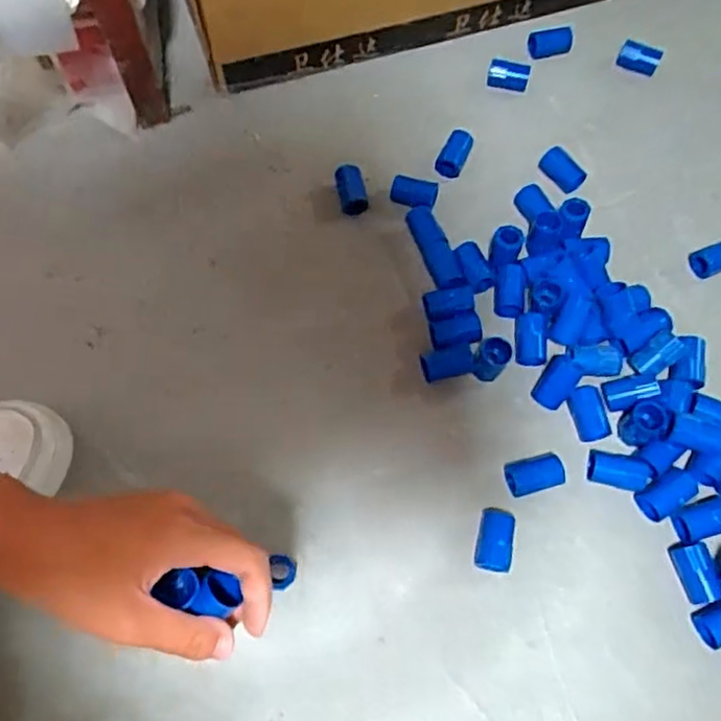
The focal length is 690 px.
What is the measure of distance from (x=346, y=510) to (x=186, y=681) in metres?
0.15

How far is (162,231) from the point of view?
58.8cm

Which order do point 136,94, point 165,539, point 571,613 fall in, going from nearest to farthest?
point 165,539
point 571,613
point 136,94

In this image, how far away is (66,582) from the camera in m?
0.30

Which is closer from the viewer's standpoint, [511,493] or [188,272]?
[511,493]

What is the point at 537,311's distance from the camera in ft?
1.76

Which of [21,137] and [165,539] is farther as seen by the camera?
[21,137]

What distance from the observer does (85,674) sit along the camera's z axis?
17.93 inches

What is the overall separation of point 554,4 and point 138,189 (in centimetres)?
45.0

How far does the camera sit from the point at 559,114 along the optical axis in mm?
642

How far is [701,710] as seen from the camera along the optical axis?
0.45m

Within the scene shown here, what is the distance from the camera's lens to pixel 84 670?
17.96 inches

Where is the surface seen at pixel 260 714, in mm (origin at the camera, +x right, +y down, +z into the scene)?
(-65, 230, 448)

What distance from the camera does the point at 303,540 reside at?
1.618 ft

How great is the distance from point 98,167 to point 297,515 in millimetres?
363

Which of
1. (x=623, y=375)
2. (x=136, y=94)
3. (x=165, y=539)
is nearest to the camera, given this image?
(x=165, y=539)

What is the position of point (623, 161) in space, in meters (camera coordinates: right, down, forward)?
(0.242, -0.183, 0.633)

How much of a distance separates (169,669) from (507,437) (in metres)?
0.29

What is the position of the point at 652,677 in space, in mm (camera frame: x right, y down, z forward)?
(196, 213, 461)

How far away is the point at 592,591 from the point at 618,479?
0.08 meters

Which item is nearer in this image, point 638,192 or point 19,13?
point 19,13

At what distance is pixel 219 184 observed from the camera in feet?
2.03

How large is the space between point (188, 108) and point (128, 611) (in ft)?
1.62
